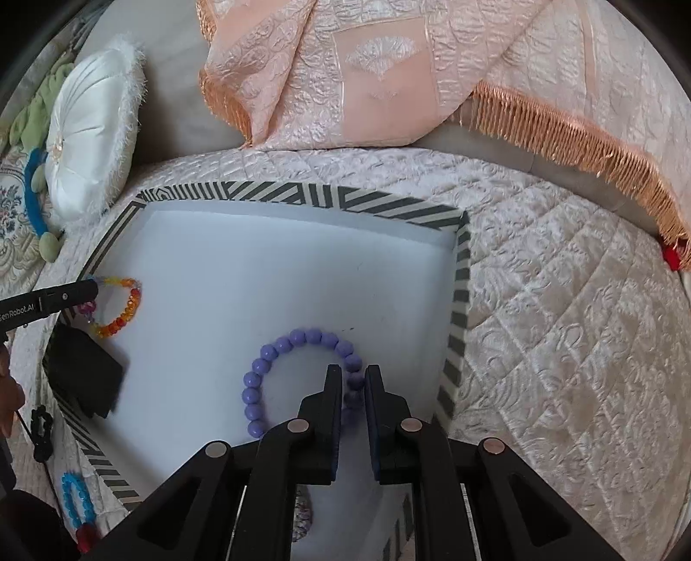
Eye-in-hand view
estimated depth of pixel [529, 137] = 16.9 cm
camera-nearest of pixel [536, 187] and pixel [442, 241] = Pixel [442, 241]
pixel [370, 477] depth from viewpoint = 10.9 cm
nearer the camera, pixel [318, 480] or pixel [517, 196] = Pixel [318, 480]
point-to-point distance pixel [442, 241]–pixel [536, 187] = 15.8 cm
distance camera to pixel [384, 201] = 15.5 cm
